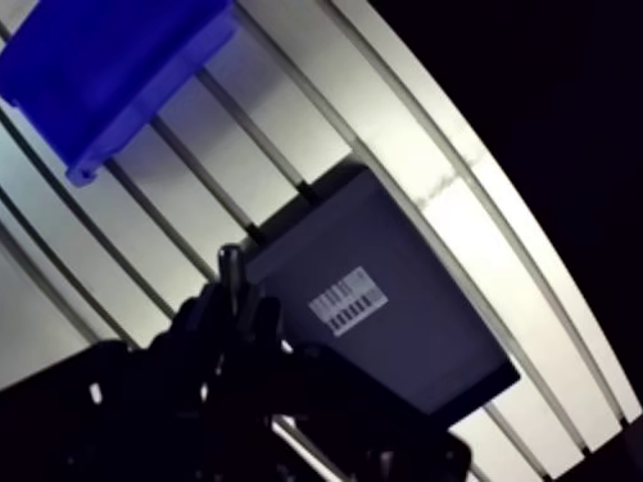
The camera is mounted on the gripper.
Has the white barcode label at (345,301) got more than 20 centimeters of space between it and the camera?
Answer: Yep
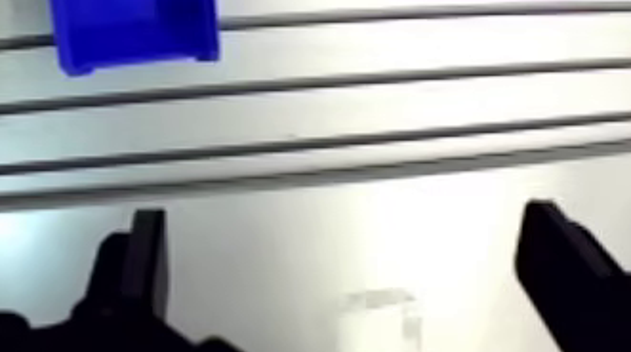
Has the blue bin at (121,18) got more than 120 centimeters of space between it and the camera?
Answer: Nope
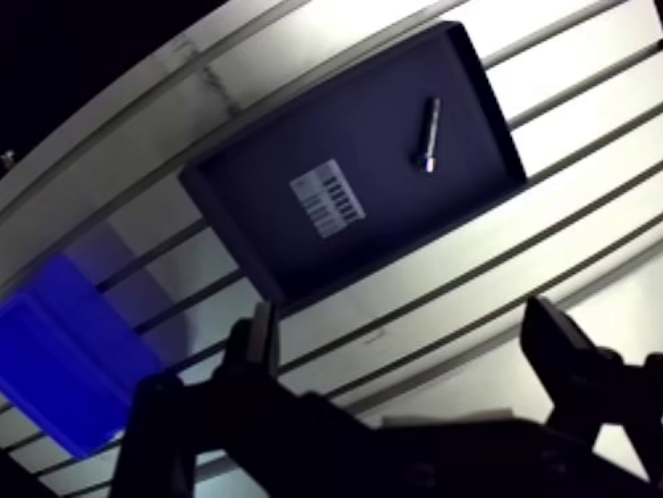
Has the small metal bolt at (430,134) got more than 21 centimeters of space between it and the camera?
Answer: Yep
